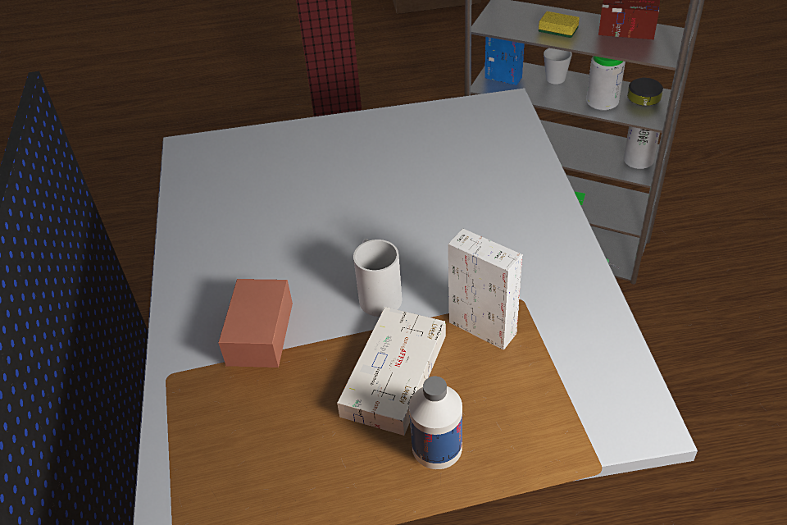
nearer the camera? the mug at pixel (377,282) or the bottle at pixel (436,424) the bottle
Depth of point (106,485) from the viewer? 1.59 meters
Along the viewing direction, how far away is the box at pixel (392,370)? 1.19 meters
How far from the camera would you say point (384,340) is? 1.23 meters
